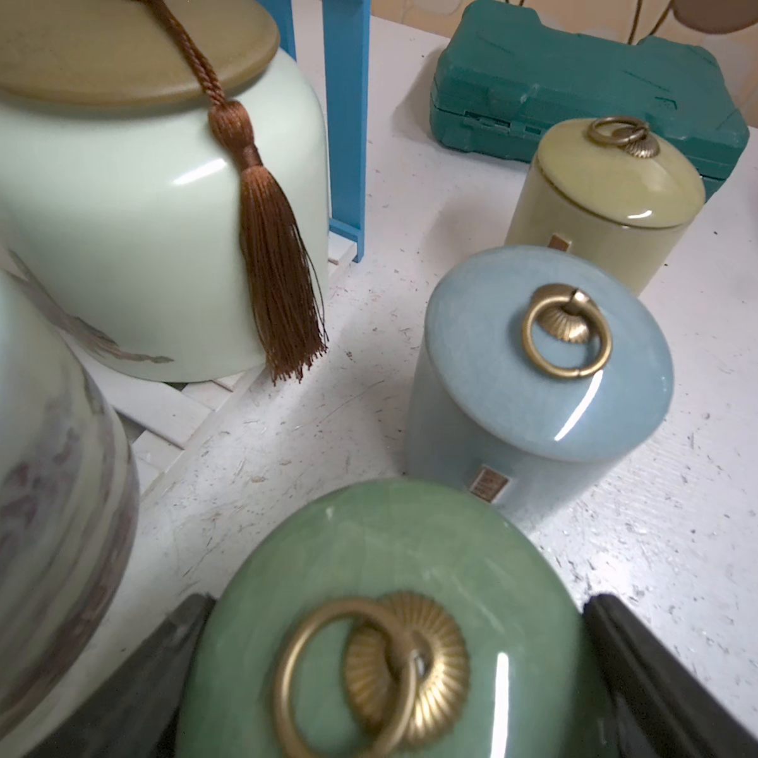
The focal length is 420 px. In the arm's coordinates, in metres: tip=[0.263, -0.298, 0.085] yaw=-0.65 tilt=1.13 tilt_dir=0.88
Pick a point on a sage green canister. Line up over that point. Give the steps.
Sage green canister: at (397, 635)
Spot straight below the gripper: (402, 616)
Error right in the picture ~ -0.004 m
Error up in the picture ~ -0.008 m
Picture right, in the arm's axes = (cos(yaw), sin(yaw)) = (cos(-0.65), sin(-0.65)) = (0.796, -0.605)
Picture up, in the arm's axes = (-sin(yaw), cos(yaw)) = (0.605, 0.796)
Move = error right * picture right + error up * picture up = -0.004 * (0.796, -0.605) + (-0.008) * (0.605, 0.796) = (-0.008, -0.004) m
Target = tip + move = (0.263, -0.298) + (-0.008, -0.004) = (0.255, -0.302) m
Distance to move = sqrt((-0.008)**2 + (-0.004)**2) = 0.009 m
Already lined up (within 0.02 m)? 0.009 < 0.02, so yes
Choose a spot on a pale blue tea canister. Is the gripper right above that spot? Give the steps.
Pale blue tea canister: at (544, 369)
Spot straight below the gripper: (402, 616)
Error right in the picture ~ 0.037 m
Error up in the picture ~ 0.053 m
Picture right, in the arm's axes = (cos(yaw), sin(yaw)) = (cos(-0.65), sin(-0.65)) = (0.796, -0.605)
Picture up, in the arm's axes = (-sin(yaw), cos(yaw)) = (0.605, 0.796)
Move = error right * picture right + error up * picture up = 0.037 * (0.796, -0.605) + 0.053 * (0.605, 0.796) = (0.062, 0.020) m
Target = tip + move = (0.263, -0.298) + (0.062, 0.020) = (0.325, -0.278) m
Distance to move = sqrt(0.062**2 + 0.020**2) = 0.065 m
Lined up (within 0.02 m)? 0.065 >= 0.02, so no
